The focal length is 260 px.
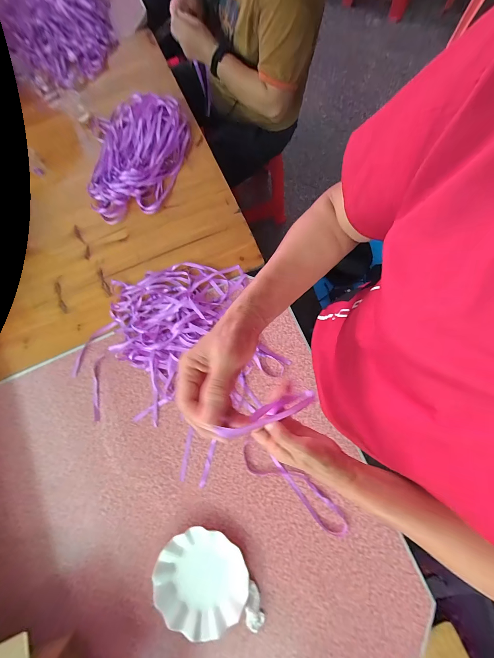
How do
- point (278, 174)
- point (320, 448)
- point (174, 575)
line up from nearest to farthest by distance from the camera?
point (320, 448), point (174, 575), point (278, 174)

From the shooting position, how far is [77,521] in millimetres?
556

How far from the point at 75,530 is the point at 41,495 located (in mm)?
106

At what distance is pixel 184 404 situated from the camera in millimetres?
249

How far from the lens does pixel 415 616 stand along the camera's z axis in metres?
0.509

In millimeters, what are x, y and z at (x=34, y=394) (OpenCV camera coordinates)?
(-496, 153, 607)

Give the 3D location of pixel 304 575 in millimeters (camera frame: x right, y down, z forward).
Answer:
(117, 503, 531)

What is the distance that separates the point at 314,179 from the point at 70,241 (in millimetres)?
1376

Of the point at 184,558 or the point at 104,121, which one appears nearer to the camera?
the point at 184,558

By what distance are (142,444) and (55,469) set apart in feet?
0.644

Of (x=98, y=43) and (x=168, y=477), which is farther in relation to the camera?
(x=98, y=43)

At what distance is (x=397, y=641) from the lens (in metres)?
0.502

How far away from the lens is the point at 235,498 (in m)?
0.559

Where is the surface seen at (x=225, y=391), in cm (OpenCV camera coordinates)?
(-2.0, 5.7, 23.9)

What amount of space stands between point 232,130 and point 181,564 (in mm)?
1354

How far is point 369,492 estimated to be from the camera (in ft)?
1.057

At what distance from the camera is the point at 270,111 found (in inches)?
29.75

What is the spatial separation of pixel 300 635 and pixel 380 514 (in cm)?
43.0

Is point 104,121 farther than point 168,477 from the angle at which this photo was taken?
Yes

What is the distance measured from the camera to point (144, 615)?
0.527m

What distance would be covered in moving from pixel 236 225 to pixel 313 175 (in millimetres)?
1147

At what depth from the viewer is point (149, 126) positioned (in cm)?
70.8

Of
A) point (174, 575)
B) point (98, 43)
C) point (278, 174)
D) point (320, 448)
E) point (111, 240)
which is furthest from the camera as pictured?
point (278, 174)
